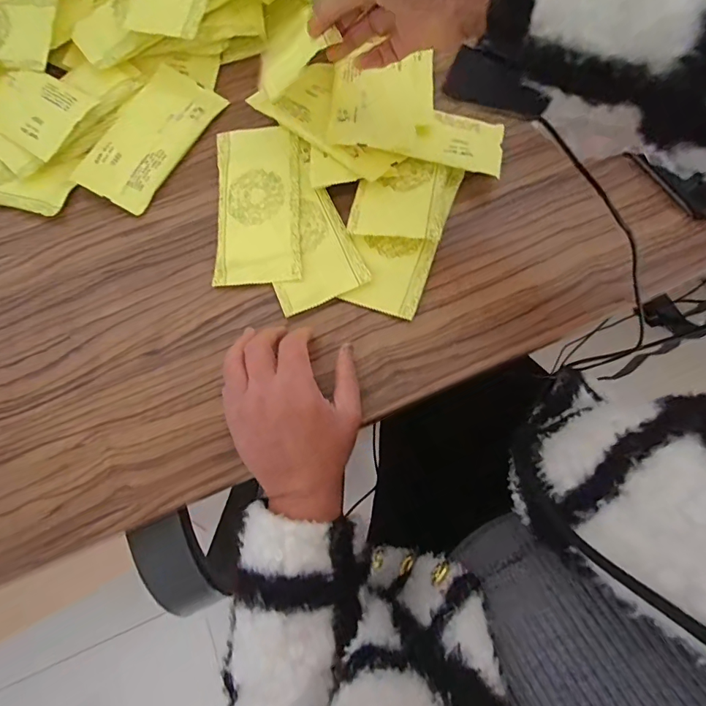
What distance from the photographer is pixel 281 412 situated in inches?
11.80

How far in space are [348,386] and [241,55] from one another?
1.411 ft

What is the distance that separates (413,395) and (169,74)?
0.45 metres

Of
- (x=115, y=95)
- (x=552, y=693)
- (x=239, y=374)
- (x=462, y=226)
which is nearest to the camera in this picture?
(x=552, y=693)

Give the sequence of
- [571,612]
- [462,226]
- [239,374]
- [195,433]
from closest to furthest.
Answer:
1. [571,612]
2. [239,374]
3. [195,433]
4. [462,226]

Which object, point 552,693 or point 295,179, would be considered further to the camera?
point 295,179

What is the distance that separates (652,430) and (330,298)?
0.26 metres

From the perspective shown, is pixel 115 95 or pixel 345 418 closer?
pixel 345 418

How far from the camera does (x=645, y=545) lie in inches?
7.45

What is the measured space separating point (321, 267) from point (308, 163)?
114mm

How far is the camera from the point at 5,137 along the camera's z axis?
0.45 metres

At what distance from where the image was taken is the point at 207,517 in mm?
743

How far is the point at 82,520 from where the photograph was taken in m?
0.33

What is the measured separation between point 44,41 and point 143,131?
0.16 meters

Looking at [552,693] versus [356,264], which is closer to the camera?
[552,693]

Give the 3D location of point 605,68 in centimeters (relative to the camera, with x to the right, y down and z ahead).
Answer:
(13.8, -15.5, 22.8)

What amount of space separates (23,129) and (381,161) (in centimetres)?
38.5

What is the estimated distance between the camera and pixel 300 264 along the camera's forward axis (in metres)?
0.39

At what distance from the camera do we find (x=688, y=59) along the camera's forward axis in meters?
0.21

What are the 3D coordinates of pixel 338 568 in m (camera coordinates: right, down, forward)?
(-0.010, 0.157, 0.303)

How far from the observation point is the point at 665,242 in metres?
0.41

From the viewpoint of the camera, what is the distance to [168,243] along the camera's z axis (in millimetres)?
422

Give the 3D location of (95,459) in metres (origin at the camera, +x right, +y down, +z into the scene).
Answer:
(-0.217, 0.089, 0.351)
